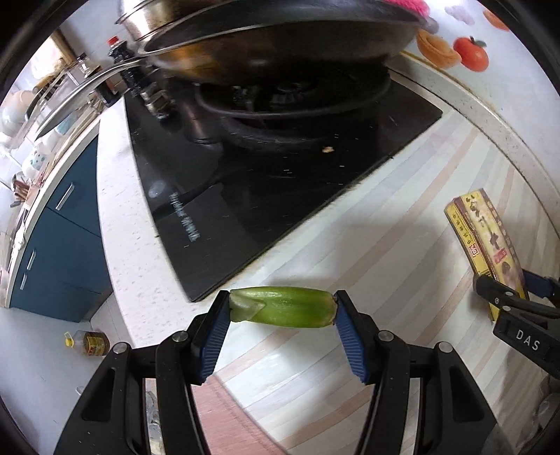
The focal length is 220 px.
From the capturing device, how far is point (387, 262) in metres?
0.157

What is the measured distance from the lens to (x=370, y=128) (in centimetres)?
20.3

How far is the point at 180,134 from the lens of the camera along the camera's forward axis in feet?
0.831

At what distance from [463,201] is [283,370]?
0.740 ft

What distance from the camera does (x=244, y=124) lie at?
21.8 cm

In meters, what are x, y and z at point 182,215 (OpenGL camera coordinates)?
(-0.100, 0.021, -0.201)

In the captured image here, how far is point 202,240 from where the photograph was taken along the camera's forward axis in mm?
186

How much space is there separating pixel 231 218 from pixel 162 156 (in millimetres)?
159

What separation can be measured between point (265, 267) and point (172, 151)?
0.203 metres

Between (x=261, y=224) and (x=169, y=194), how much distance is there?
0.396 ft

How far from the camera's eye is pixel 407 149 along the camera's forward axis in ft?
0.626

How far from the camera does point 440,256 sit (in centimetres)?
15.0

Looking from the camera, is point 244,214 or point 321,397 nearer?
point 321,397

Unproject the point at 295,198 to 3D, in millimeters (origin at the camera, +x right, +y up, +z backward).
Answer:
(13, 34, -186)

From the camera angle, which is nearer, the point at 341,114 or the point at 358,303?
the point at 358,303

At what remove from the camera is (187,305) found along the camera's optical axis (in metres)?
0.170

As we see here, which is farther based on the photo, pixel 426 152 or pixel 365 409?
pixel 426 152

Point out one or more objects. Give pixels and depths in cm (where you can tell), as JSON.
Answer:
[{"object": "striped counter", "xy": [368, 252], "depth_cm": 16.2}, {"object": "oil bottle", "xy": [92, 343]}, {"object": "pan", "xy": [280, 42]}, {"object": "blue cabinet", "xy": [60, 245]}, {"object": "small crumb", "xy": [328, 149], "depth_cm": 19.8}]
